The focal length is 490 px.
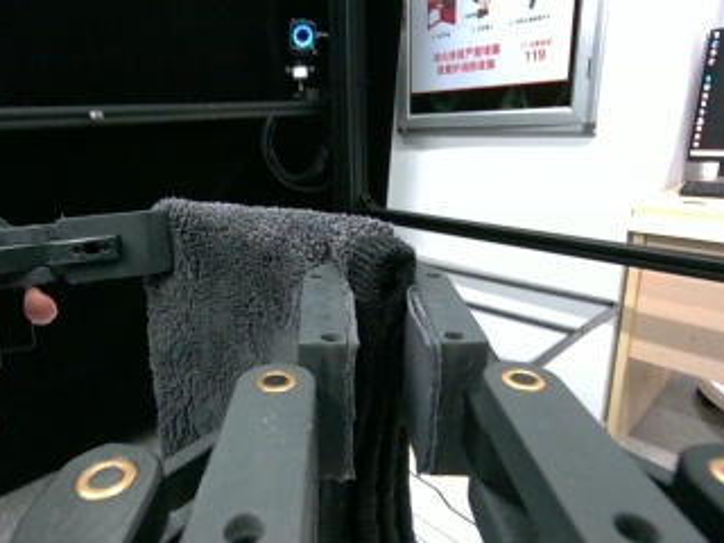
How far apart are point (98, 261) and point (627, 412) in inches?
63.87

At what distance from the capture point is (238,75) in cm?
129.2

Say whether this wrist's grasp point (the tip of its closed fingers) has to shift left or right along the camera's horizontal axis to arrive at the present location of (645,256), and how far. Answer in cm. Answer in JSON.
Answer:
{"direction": "right", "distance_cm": 54.2}

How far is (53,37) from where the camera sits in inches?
37.76

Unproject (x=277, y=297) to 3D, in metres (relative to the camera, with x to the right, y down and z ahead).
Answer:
(-0.025, 0.008, 0.142)

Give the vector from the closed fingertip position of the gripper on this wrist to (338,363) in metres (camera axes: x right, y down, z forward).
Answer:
(-0.005, 0.006, -0.035)

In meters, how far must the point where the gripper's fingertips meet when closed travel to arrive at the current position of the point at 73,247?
0.119

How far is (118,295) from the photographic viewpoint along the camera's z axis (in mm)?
1223

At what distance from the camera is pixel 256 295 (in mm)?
155

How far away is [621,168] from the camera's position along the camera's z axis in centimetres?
125.1

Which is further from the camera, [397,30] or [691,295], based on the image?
[397,30]

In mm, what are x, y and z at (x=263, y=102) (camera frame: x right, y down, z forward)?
(-264, -448, 1289)

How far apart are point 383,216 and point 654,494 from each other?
1395 mm

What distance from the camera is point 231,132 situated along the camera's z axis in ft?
4.439

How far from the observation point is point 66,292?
3.692 ft

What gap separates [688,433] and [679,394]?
21.5 cm

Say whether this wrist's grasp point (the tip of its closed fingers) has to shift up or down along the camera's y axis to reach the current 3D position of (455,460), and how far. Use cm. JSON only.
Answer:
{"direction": "down", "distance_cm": 2.4}

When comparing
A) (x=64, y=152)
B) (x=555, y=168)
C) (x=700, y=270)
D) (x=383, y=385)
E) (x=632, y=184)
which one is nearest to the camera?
(x=383, y=385)

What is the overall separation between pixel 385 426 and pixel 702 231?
51.56 inches

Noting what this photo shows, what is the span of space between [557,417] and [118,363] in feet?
4.572

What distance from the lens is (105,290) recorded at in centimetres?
119.4

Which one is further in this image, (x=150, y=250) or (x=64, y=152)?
(x=64, y=152)

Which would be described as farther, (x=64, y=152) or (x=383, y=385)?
(x=64, y=152)

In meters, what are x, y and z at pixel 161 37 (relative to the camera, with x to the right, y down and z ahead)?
(-0.473, -0.552, 1.121)

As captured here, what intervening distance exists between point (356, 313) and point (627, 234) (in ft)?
4.432

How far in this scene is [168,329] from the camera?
0.191 m

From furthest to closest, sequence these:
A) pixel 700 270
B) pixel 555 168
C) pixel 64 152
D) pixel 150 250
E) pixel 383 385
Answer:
pixel 555 168
pixel 64 152
pixel 700 270
pixel 150 250
pixel 383 385
